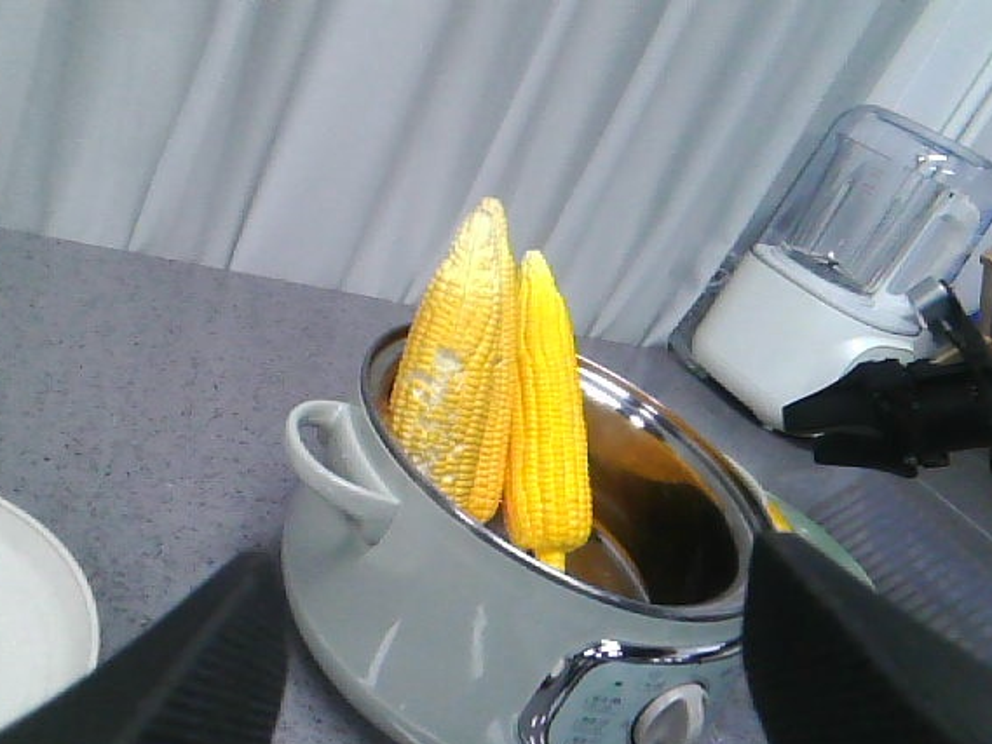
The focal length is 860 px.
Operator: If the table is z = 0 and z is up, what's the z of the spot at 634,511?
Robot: ~82 mm
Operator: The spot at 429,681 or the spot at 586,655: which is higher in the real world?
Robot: the spot at 586,655
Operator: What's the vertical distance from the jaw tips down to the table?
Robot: ~256 mm
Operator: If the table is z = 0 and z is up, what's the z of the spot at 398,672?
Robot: ~57 mm
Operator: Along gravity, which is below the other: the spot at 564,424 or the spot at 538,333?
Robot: the spot at 564,424
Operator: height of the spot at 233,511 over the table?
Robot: ~0 mm
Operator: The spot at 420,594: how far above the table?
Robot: ~94 mm
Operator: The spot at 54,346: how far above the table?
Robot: ~0 mm
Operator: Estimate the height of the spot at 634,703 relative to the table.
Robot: ~93 mm
